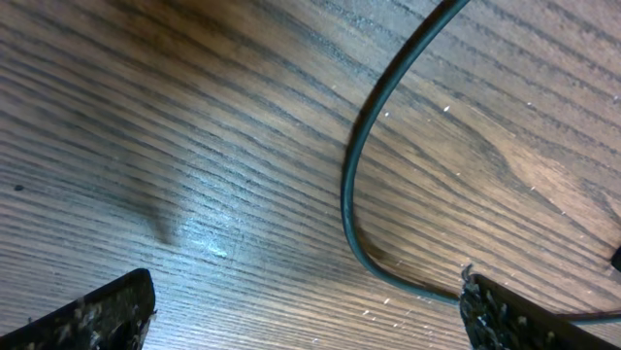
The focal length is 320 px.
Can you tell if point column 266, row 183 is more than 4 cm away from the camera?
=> Yes.
